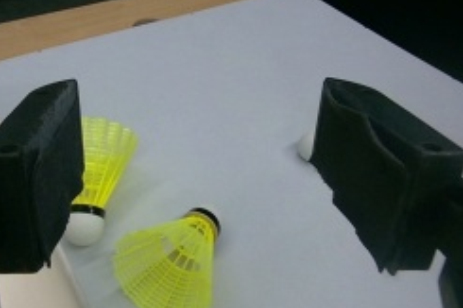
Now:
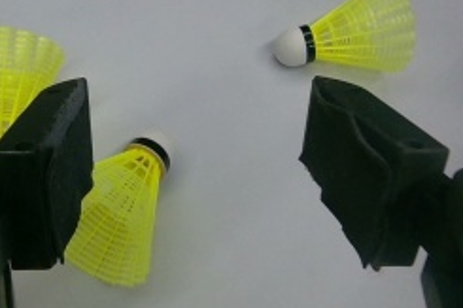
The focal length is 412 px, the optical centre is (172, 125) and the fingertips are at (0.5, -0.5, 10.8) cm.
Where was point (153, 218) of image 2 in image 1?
[209, 272]
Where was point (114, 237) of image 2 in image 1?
[175, 288]
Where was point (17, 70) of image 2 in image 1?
[107, 151]
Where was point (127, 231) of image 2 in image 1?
[186, 283]
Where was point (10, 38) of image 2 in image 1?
[104, 127]
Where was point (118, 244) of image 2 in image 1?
[178, 295]
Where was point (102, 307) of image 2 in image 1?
out of view
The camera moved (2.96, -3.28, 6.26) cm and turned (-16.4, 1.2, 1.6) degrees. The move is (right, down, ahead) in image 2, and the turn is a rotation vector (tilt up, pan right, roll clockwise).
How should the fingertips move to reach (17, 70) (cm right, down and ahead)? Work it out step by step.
Match in image 1: (107, 151)
Lens distortion: small
Corrected for the turn = (107, 151) rotated by (16.4, -1.2, -1.6) degrees = (96, 33)
Disparity in x = 96 − 17 = 79 px
Pixels from centre = 96 − 172 = -76 px
Depth = (focal length × move right − pixels from centre × move ahead) / disparity = (412 × 2.96 − (-76) × 6.26) / 79 = (1219.52 − (-475.76)) / 79 = 1695.28 / 79 = 21.5 cm
Right of the camera = (x − centre x) × depth / focal length = (17 − 172) × 21.5 / 412 = -8.1 cm
Down from the camera = (y − centre y) × depth / focal length = (70 − 125) × 21.5 / 412 = -2.9 cm
Offset = (right, down, depth) − fingertips = (-8.1, -2.9, 21.5) − (0.5, -0.5, 10.8) = (-8.6, -2.4, 10.7) cm
Between the fingers? no
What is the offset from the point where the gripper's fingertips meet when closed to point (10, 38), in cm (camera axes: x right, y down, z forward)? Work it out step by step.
Match in image 1: (104, 127)
Lens distortion: small
Corrected for the turn = (104, 127) rotated by (16.4, -1.2, -1.6) degrees = (90, 8)
Disparity in x = 90 − 10 = 80 px
Pixels from centre = 90 − 172 = -82 px
Depth = (focal length × move right − pixels from centre × move ahead) / disparity = (412 × 2.96 − (-82) × 6.26) / 80 = (1219.52 − (-513.32)) / 80 = 1732.84 / 80 = 21.7 cm
Right of the camera = (x − centre x) × depth / focal length = (10 − 172) × 21.7 / 412 = -8.5 cm
Down from the camera = (y − centre y) × depth / focal length = (38 − 125) × 21.7 / 412 = -4.6 cm
Offset = (right, down, depth) − fingertips = (-8.5, -4.6, 21.7) − (0.5, -0.5, 10.8) = (-9.0, -4.1, 10.9) cm
Between the fingers? no
